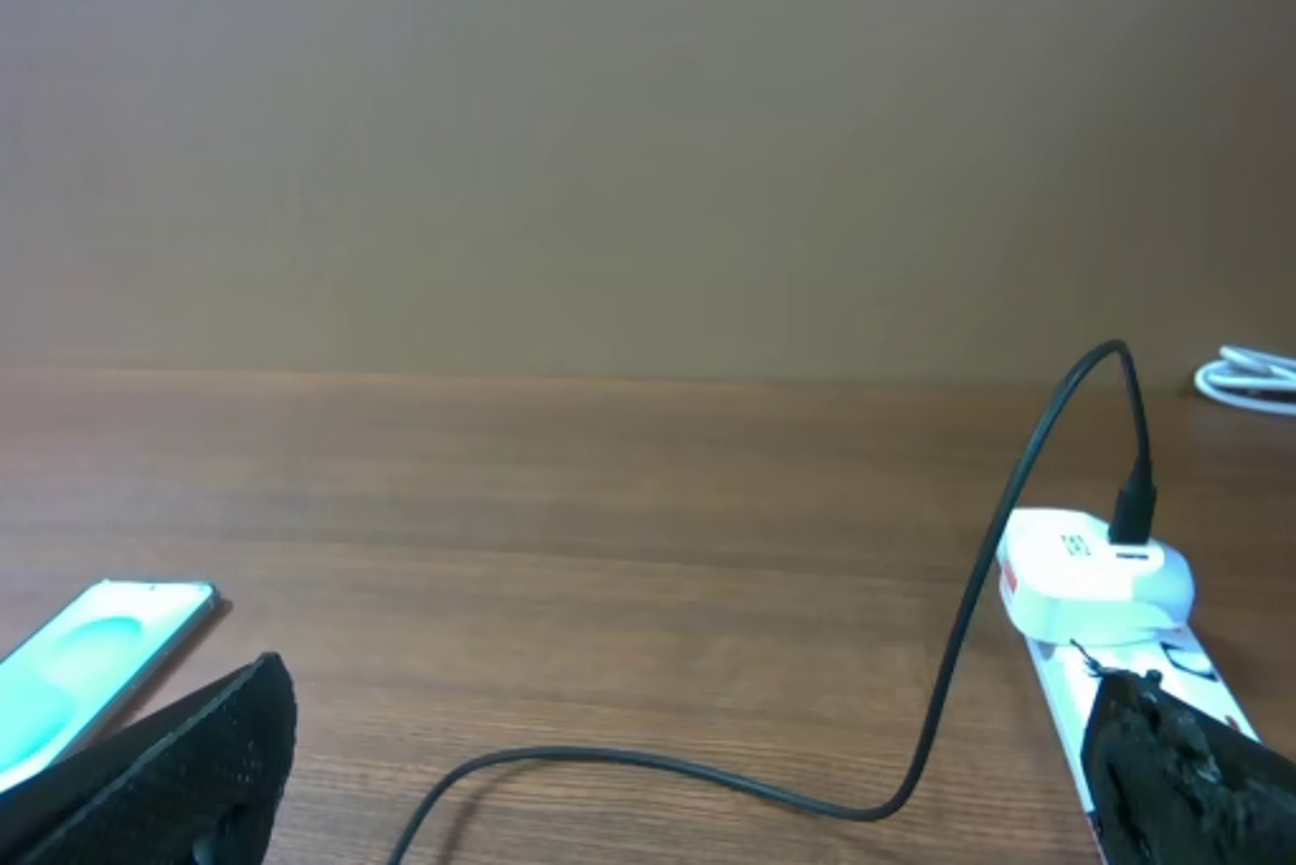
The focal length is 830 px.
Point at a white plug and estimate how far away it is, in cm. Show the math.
Location: (1101, 594)
Endpoints: (1091, 645), (1098, 521)
Size in the image = √((1098 - 1091)² + (645 - 521)²) = 124 px
Physical size ≈ 5.3 cm
Distance = focal length × physical size / size in the image = 830 × 5.3 / 124 = 35.5 cm
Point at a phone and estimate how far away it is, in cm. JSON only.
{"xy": [49, 696], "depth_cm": 34.2}
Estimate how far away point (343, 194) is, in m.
0.613
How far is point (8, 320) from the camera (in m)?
0.685
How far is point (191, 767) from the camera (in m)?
0.075
